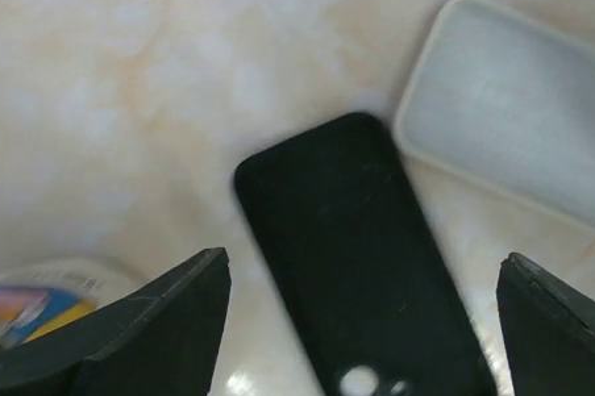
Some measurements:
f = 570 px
(1) Robot, how far forward along the gripper's pointing direction is the phone @ x=335, y=216 from your fingertips (m)?
Solution: 0.08 m.
(2) What is the lateral distance, with direction, from the gripper tips to the phone @ x=335, y=216 (m)?
Solution: Left 0.01 m.
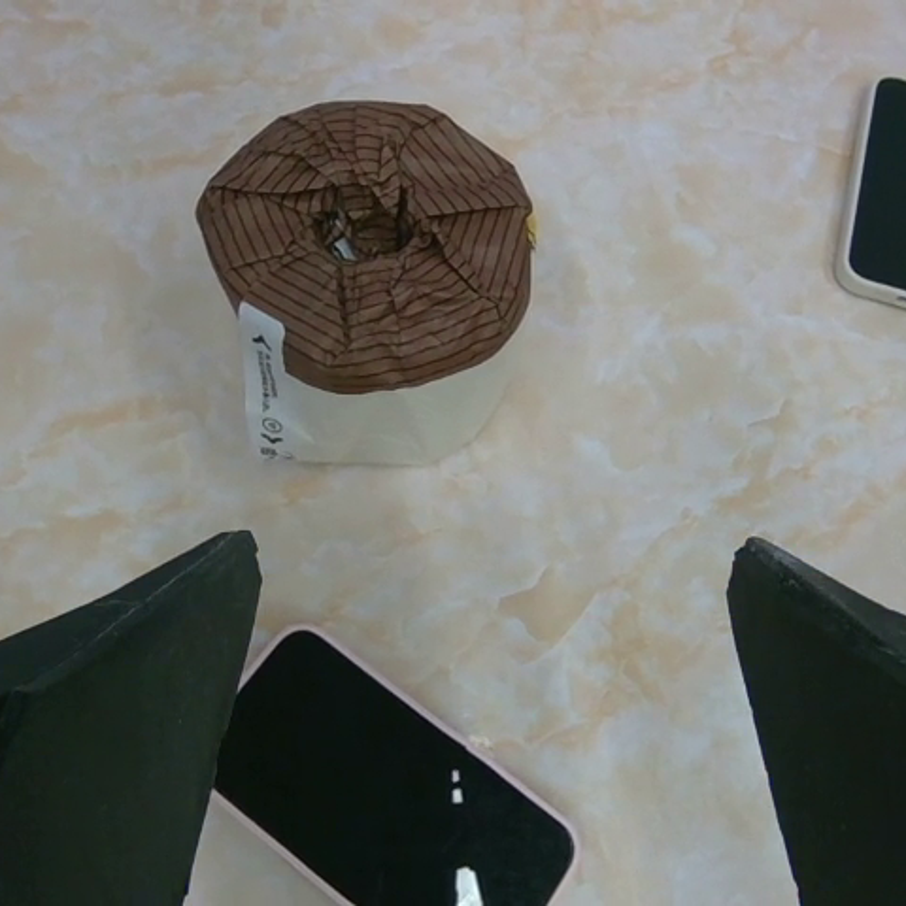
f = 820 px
(3) Robot, how far forward along the gripper's pointing direction is the phone case @ x=452, y=735 from your fingertips (m)?
Solution: 0.04 m.
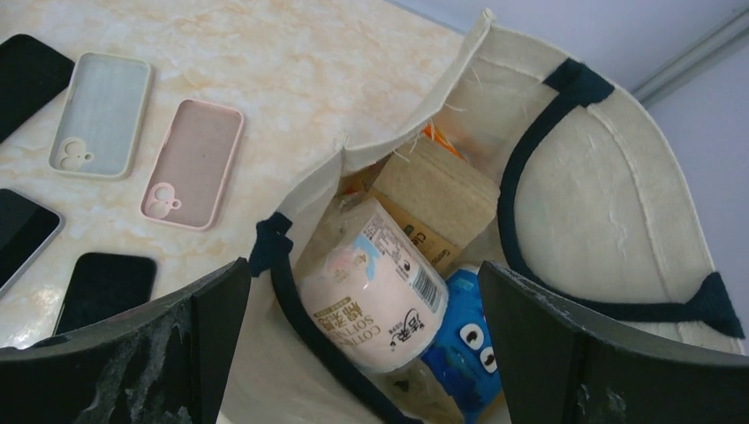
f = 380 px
(4) Robot, how far forward along the gripper's pointing direction is the pink case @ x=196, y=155 from your fingertips (m)?
Solution: 0.25 m.
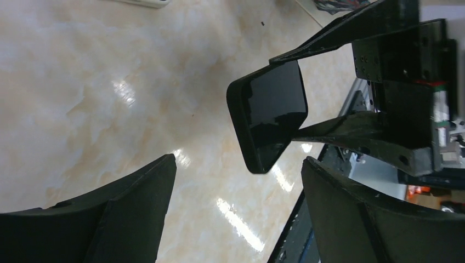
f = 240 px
(5) Robot, how far forward along the gripper's pointing direction is the phone @ x=265, y=95 from your fingertips (m)?
Solution: 0.07 m.
